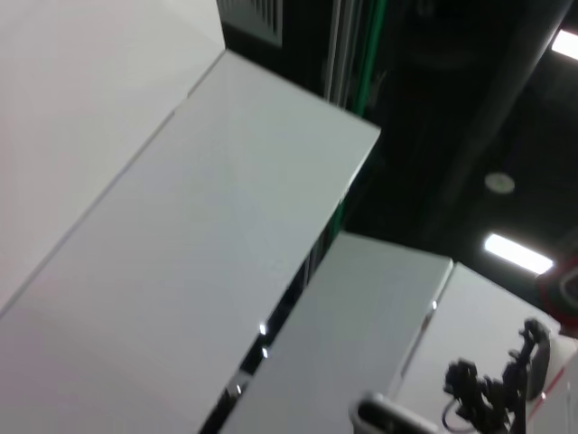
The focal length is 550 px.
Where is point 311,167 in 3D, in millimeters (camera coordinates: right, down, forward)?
(59, -109, 1149)

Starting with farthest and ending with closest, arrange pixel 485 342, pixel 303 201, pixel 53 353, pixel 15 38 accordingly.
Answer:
pixel 485 342, pixel 303 201, pixel 53 353, pixel 15 38

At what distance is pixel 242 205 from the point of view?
3.550ft

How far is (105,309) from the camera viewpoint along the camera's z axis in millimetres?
950

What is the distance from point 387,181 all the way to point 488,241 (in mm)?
1070

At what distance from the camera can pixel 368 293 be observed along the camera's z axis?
1.614m

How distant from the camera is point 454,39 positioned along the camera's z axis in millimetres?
3361

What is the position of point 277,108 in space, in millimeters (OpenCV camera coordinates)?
(-12, -240, 1193)

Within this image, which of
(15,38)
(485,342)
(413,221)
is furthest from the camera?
(413,221)

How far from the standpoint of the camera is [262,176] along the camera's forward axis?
1118 mm

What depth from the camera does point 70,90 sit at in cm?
85.7

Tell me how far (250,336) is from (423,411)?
0.641 m

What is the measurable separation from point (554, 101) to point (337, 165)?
274.1cm

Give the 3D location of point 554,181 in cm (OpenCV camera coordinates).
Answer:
(189.0, -26.7, 387.6)

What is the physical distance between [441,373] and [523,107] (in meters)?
2.611

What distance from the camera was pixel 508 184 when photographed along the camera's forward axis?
412.1 centimetres

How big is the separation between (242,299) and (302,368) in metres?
0.575

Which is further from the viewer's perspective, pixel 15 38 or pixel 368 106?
pixel 368 106

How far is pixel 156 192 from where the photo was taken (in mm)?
1058

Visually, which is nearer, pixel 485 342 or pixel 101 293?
pixel 101 293

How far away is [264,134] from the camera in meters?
1.160

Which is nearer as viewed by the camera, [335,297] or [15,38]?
[15,38]

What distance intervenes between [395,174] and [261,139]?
142.83 inches
